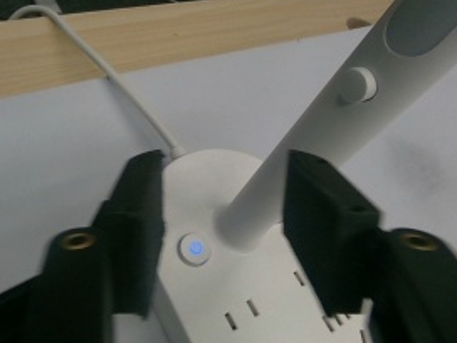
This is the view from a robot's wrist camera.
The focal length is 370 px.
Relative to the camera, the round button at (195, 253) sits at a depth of 6.8 in.
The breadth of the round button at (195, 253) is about 0.6 in.
